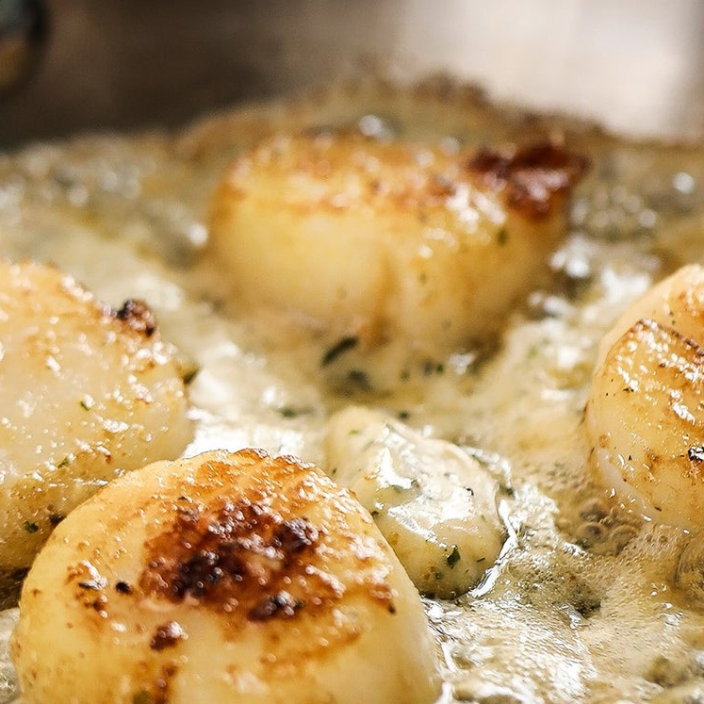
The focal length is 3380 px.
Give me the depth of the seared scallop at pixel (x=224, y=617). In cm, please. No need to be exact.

Around 33cm.

